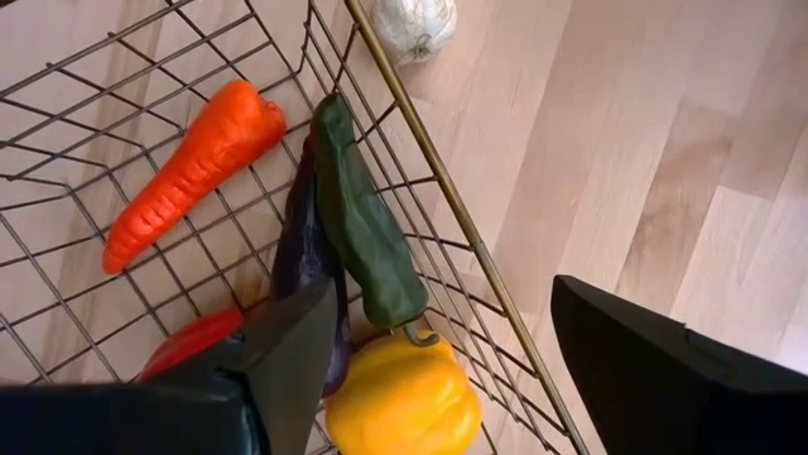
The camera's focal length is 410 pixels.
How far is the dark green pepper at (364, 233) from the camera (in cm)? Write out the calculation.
Actual size: about 12.8 cm
Endpoints: (313, 115), (408, 334)
Size in pixels = sqrt((408 - 313)^2 + (334 - 115)^2) = 239 px
Distance = focal length * actual size / size in pixels = 410 * 12.8 / 239 = 22.0 cm
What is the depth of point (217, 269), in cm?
26.3
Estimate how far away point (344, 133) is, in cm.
20.1
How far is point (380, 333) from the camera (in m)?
0.270
